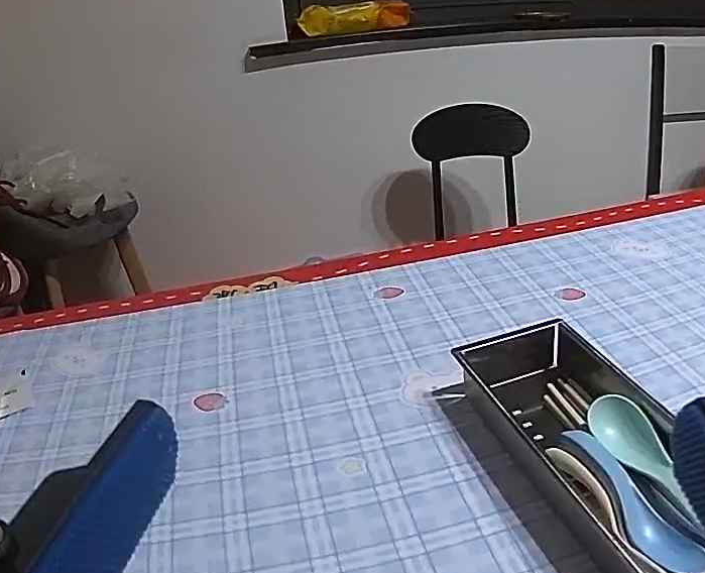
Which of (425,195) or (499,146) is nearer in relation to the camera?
(499,146)

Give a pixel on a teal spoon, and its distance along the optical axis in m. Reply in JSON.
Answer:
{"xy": [628, 431], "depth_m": 0.368}

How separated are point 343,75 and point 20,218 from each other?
2.482 ft

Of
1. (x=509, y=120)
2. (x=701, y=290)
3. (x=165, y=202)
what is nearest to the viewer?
(x=701, y=290)

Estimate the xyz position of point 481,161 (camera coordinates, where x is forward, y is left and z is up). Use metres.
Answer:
(1.436, -0.305, 0.296)

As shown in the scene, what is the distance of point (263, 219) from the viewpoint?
4.702 ft

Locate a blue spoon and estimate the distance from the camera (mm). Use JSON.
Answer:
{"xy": [638, 517], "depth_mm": 310}

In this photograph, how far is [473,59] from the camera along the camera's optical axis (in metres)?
1.37

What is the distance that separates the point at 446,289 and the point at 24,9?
1126 millimetres

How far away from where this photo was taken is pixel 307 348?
1.843 ft

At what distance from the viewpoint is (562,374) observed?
0.47m

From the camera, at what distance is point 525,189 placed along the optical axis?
1.54m

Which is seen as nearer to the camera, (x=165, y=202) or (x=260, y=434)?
(x=260, y=434)

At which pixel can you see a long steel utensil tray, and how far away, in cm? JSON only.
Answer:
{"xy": [507, 360], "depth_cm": 46.7}

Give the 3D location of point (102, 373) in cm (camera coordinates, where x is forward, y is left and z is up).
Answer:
(55.0, 23.6, -8.4)

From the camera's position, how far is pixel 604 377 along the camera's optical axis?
416 millimetres

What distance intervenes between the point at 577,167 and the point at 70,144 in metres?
1.26

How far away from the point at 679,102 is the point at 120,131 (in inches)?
57.64

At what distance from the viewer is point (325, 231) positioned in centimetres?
147.9

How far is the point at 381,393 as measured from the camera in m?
0.49
